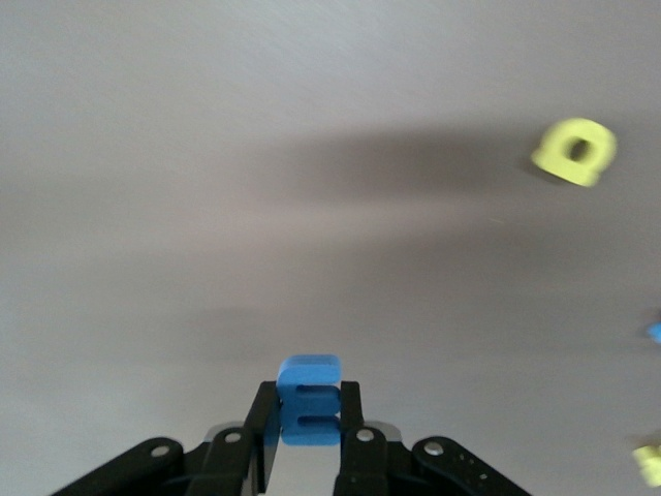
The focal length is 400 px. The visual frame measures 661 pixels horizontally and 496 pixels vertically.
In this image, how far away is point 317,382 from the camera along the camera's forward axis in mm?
149

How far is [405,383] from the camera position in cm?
23.9

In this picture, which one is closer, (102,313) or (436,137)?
(436,137)

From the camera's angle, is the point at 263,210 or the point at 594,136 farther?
the point at 263,210

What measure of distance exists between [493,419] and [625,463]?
0.277ft

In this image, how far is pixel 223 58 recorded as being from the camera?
18.0 cm

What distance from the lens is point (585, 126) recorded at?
16.5 centimetres

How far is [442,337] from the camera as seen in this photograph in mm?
223

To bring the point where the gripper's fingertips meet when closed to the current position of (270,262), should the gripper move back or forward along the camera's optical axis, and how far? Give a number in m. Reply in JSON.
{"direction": "forward", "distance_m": 0.054}

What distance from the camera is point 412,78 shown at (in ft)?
0.57

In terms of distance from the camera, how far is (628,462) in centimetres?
24.0

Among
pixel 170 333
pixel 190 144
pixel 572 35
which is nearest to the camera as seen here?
pixel 572 35

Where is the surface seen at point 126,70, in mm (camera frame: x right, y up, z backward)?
(-98, 86, -187)

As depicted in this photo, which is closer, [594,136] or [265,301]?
[594,136]

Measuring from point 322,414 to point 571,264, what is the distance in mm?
141

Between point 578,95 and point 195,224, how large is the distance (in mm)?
191

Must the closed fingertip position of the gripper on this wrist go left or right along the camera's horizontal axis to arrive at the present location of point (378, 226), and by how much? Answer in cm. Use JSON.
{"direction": "right", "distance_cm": 3.3}

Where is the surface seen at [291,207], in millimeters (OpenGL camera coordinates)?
(-21, 23, -204)

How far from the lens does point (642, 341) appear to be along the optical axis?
208mm

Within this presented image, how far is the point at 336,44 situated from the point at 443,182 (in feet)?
0.26

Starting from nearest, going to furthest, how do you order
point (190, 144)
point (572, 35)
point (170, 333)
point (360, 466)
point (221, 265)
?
point (360, 466), point (572, 35), point (190, 144), point (221, 265), point (170, 333)

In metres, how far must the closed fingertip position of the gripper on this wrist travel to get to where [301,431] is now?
0.01

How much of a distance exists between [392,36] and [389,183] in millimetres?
63

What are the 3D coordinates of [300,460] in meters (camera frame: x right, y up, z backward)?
(-0.024, -0.145, -0.278)

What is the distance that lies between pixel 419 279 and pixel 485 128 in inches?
3.15

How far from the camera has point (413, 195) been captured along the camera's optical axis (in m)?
0.19

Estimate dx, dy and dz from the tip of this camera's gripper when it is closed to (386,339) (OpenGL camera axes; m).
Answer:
(0.041, 0.013, -0.064)
